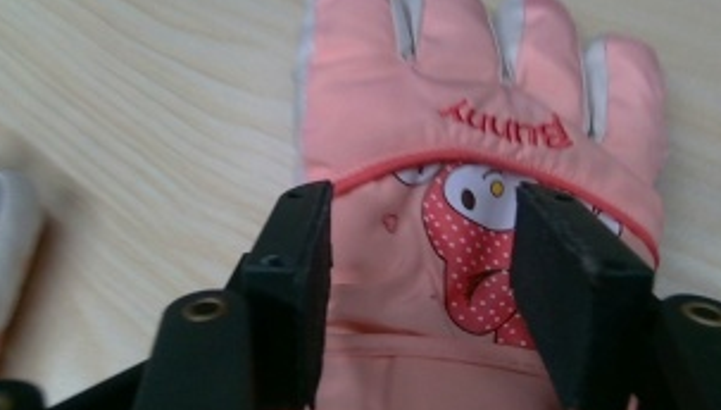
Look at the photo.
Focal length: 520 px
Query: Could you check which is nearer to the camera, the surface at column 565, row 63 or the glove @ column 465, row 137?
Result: glove @ column 465, row 137
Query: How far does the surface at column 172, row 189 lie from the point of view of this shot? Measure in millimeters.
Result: 195
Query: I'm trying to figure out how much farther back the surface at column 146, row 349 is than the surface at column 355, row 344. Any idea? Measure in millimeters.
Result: 60
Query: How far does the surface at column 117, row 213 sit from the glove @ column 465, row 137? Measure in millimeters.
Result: 135
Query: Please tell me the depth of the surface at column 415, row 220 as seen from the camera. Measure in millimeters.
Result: 127
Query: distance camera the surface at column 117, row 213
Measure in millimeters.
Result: 195
